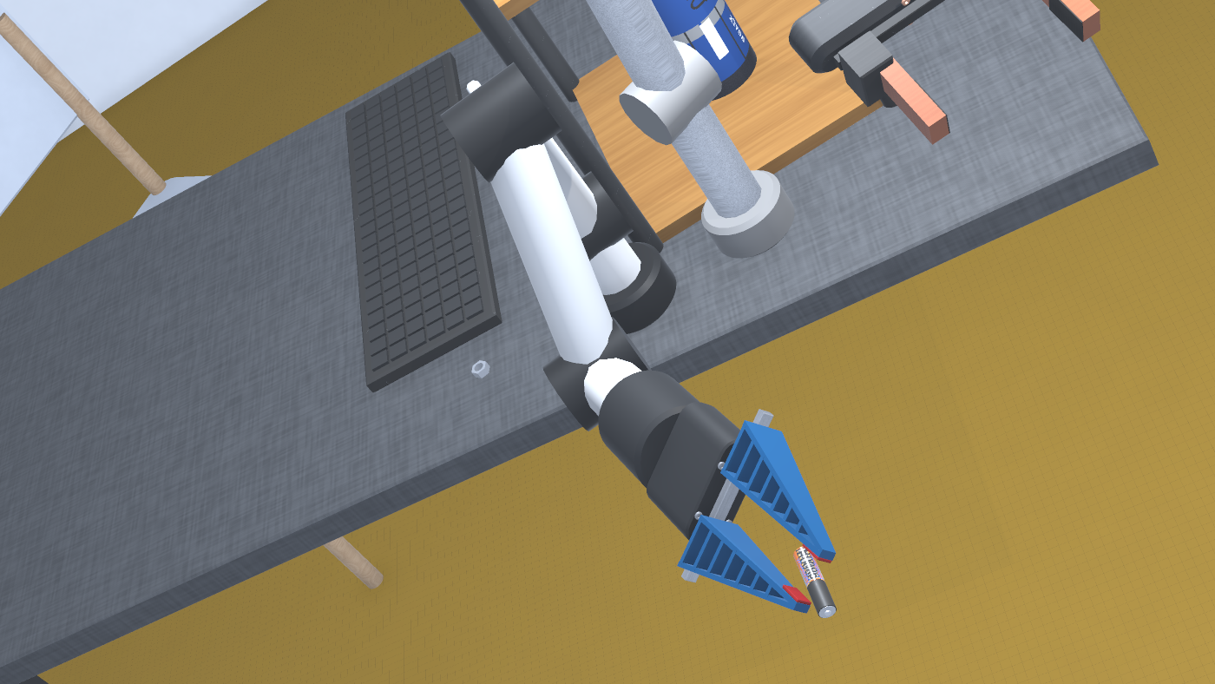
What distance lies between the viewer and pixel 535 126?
1102 millimetres

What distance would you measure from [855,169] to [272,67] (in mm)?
2702

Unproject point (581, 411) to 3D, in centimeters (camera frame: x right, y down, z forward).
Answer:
(-1.8, 4.8, 115.7)

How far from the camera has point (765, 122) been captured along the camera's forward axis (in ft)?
4.552

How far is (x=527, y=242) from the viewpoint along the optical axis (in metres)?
1.131

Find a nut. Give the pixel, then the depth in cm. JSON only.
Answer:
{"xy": [480, 369], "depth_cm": 138.5}

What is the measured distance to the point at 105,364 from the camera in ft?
5.560

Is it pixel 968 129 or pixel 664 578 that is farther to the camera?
pixel 664 578

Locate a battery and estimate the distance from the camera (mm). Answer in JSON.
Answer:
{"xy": [815, 582], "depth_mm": 910}

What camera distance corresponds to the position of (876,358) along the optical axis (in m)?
2.291

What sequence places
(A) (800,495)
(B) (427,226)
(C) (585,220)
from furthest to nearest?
(B) (427,226) > (C) (585,220) > (A) (800,495)

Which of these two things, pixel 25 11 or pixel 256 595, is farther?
pixel 25 11

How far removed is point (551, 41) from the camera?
1.537 metres

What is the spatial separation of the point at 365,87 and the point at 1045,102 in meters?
2.434

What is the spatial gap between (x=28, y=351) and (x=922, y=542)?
106.4 cm

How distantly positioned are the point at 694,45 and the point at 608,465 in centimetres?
110.2

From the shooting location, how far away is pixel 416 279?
1.485m

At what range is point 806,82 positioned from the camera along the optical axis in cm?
139.4

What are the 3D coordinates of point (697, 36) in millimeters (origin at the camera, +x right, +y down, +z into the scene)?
(75, -255, 1397)
